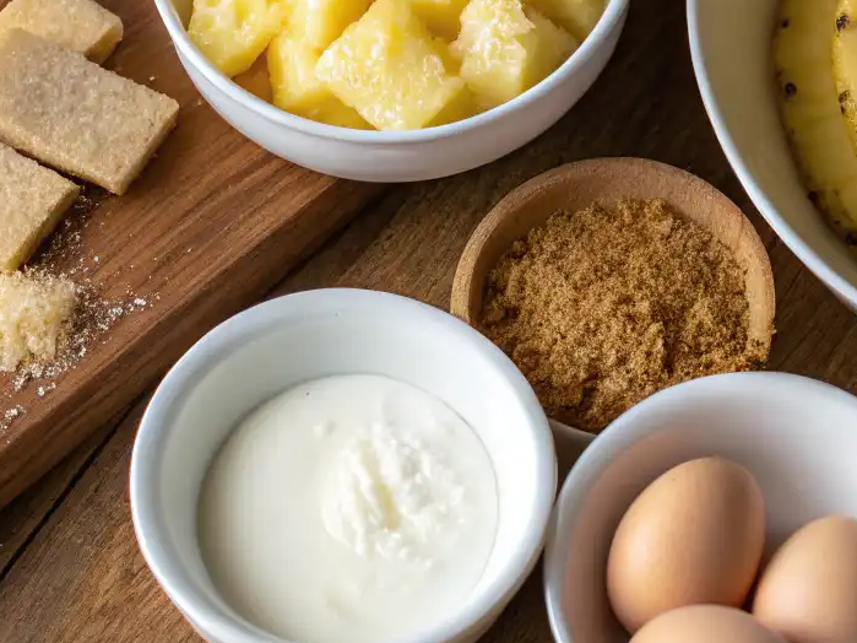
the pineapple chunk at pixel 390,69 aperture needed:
3.2cm
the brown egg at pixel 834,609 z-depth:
59.0cm
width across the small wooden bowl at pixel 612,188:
8.6cm
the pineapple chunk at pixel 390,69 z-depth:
66.3cm
